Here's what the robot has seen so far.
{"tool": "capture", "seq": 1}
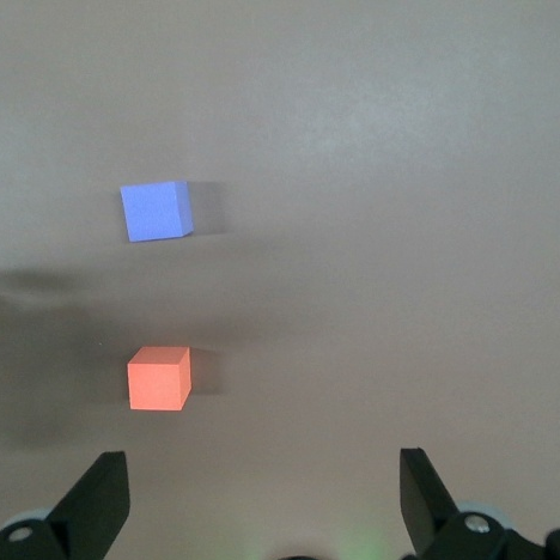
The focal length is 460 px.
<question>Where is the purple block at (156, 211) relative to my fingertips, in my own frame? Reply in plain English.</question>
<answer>Move the gripper 13.6 centimeters to the left, 10.4 centimeters up and 35.4 centimeters forward.</answer>
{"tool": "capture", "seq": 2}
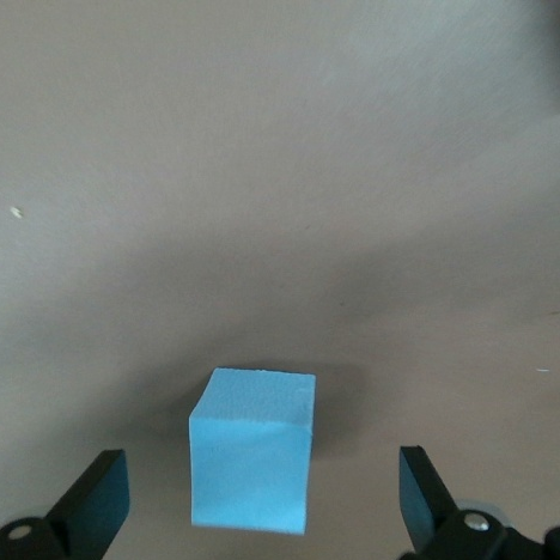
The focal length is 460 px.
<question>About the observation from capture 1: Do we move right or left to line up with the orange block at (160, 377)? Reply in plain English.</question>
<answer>I'm going with left.</answer>
